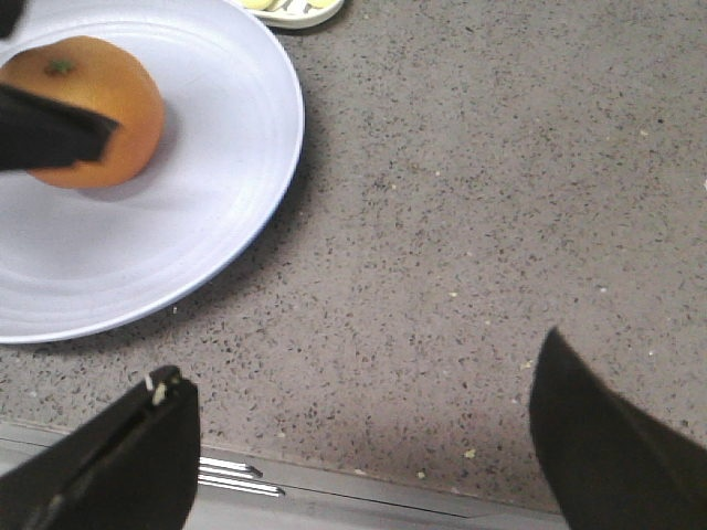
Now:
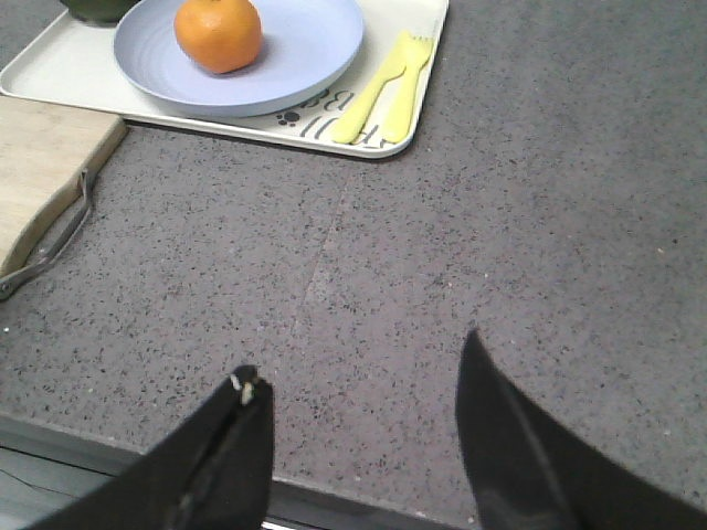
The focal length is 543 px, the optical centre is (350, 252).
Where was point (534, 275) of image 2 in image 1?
[495, 171]
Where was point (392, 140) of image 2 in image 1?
[317, 5]
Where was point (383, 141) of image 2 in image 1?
[308, 6]
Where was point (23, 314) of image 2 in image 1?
out of view
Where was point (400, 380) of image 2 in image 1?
[333, 309]
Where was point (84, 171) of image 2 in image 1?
out of view
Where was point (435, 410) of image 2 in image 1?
[377, 343]
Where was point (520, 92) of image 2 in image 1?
out of view
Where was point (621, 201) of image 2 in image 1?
[598, 75]
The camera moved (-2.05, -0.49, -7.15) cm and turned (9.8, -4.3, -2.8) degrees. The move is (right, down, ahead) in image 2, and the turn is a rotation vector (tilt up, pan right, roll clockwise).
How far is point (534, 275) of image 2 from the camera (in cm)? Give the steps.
Match in image 1: (495, 171)
Lens distortion: small
Without the rotation = (495, 171) rotated by (-9.8, 4.3, 2.8) degrees = (540, 272)
Shift in x = 540 − 534 = 6 px, too small to triangulate
Depth ≈ 36.3 cm
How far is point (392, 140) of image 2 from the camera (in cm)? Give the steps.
Match in image 1: (317, 5)
Lens distortion: small
Without the rotation = (317, 5) rotated by (-9.8, 4.3, 2.8) degrees = (368, 110)
Shift in y = 110 − 140 = -30 px
Pixels from centre = 110 − 252 = -142 px
Depth = (focal length × move down − pixels from centre × move ahead) / shift = (543 × (-0.49) − (-142) × (-7.15)) / (-30) = (-266.07 − 1015.3) / (-30) = -1281.37 / (-30) = 42.7 cm
